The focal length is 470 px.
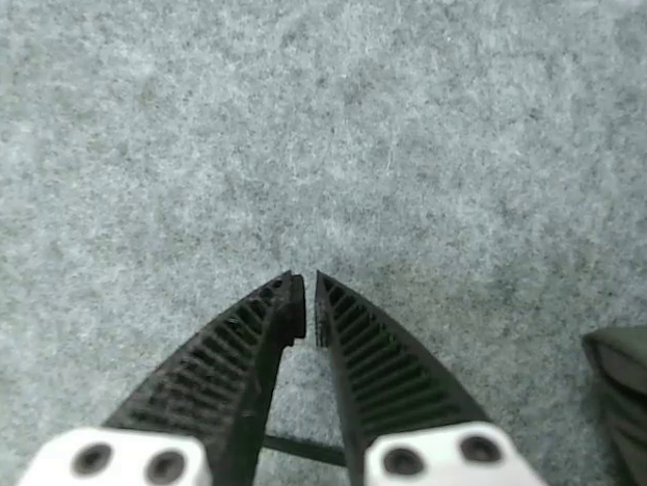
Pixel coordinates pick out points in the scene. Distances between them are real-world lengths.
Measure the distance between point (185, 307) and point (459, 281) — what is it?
81 mm

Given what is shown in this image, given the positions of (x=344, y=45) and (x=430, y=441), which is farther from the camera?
(x=344, y=45)

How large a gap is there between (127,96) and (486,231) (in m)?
0.113

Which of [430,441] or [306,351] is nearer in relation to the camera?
[430,441]

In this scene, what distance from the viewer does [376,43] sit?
137mm

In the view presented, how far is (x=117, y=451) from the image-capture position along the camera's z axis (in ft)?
0.244

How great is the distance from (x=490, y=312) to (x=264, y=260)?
0.068 m

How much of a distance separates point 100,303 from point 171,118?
5.9 centimetres

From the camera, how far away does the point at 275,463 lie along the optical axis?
5.45 inches

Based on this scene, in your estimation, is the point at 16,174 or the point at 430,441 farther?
the point at 16,174

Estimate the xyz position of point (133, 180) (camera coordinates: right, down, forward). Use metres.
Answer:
(-0.056, -0.019, 0.138)

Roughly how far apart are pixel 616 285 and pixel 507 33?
0.079 metres

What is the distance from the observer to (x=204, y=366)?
0.314ft

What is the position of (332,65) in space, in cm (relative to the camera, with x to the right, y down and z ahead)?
(0.3, -5.2, 13.7)

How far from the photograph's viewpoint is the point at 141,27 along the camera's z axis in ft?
0.452

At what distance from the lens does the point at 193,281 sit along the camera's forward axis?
0.139 m

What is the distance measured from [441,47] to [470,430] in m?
0.106

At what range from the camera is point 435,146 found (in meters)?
0.138

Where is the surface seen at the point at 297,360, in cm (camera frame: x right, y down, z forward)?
(-0.8, 3.5, 13.8)

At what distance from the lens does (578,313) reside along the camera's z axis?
5.44 inches

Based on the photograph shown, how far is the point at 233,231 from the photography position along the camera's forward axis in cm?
13.8
